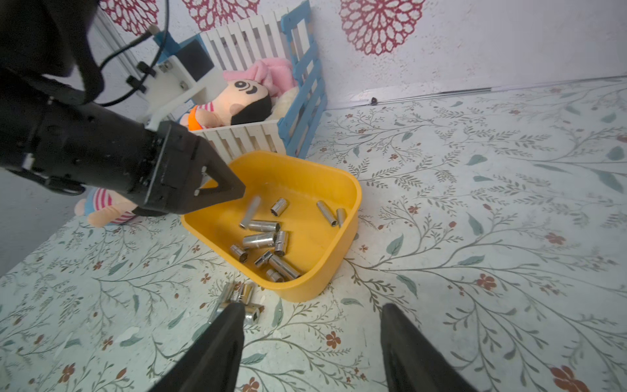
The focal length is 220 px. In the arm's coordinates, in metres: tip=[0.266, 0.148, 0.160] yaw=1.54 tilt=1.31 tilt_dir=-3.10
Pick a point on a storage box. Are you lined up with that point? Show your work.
Storage box: at (275, 176)
Spot straight below the gripper: (354, 386)
Gap right in the image ≈ -0.099 m
Gap up in the image ≈ 0.270 m
Image right, in the arm's axes = (cos(yaw), sin(yaw)) = (cos(1.54), sin(1.54)) = (0.031, 1.000)
Image up, in the arm's axes = (-sin(yaw), cos(yaw)) = (-1.000, 0.031)
Move = gap right × image right + gap up × image up = -0.099 × (0.031, 1.000) + 0.270 × (-1.000, 0.031) = (-0.273, -0.091) m
Goal = tip + move = (0.266, 0.148) + (-0.273, -0.091) = (-0.007, 0.057) m
Distance to move = √((-0.273)² + (-0.091)²) = 0.288 m
Lined up (within 0.02 m)? 0.288 ≥ 0.02, so no
